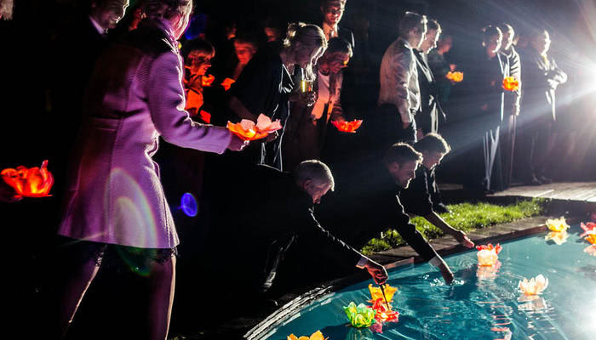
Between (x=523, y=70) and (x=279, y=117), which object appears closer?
(x=279, y=117)

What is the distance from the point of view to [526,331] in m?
3.89

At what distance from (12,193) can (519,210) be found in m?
6.39

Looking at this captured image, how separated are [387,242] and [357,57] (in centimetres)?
294

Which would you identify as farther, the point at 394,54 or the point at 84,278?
the point at 394,54

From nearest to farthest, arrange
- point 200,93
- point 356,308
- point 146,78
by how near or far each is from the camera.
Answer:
point 146,78 → point 356,308 → point 200,93

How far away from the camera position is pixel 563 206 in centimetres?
822

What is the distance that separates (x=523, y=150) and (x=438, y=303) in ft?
22.0

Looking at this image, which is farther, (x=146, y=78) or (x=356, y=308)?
(x=356, y=308)

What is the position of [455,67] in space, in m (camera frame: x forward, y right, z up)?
(8.52, 2.25, 1.47)

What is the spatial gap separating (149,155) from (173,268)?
0.49 metres

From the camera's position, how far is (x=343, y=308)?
4031 millimetres

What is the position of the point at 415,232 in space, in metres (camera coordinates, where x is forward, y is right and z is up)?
(4.76, 0.94, -0.50)

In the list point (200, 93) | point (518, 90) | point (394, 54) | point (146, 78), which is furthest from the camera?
point (518, 90)

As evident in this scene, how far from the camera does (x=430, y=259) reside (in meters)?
4.64

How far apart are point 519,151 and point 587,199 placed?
2.42 meters

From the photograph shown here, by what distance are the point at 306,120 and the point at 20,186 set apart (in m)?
2.95

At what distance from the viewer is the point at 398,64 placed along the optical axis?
6.09m

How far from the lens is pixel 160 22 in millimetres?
2451

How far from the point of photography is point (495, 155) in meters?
8.96

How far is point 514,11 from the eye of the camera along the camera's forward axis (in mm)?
11703

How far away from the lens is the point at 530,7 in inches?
472

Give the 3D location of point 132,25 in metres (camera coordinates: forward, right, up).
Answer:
(4.36, -1.22, 1.06)
